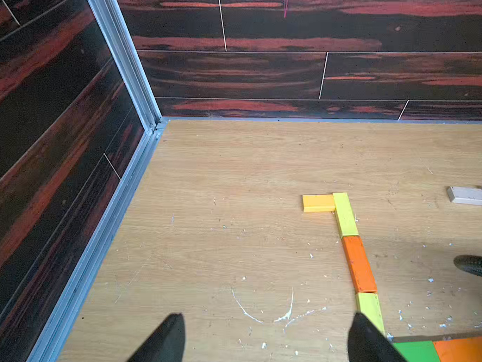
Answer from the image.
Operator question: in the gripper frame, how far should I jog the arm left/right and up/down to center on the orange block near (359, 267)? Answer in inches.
right: 6.2 inches, down: 7.2 inches
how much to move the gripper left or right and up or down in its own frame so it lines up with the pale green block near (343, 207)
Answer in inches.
right: 6.1 inches, down: 5.4 inches
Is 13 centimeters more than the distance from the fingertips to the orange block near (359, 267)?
no
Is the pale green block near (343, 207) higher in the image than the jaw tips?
yes
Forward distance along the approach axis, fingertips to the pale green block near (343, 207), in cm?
32.0 centimeters
